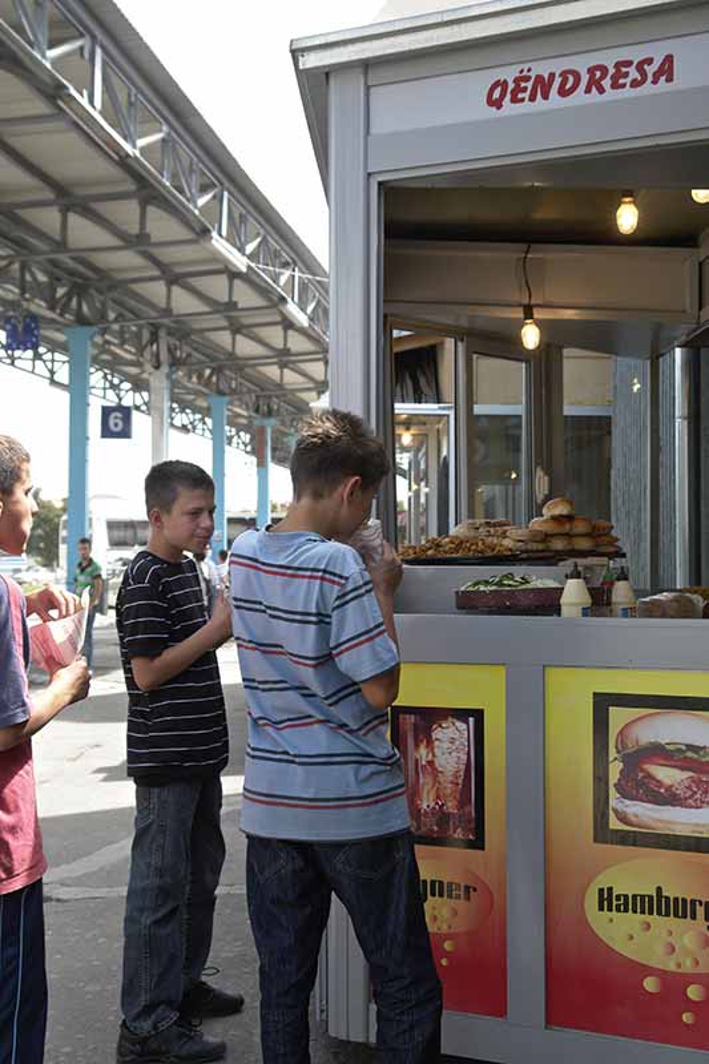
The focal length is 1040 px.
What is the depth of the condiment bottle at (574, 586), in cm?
337.7
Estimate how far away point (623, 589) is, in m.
3.510
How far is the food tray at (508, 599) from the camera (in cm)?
347.1
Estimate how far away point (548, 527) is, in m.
4.590
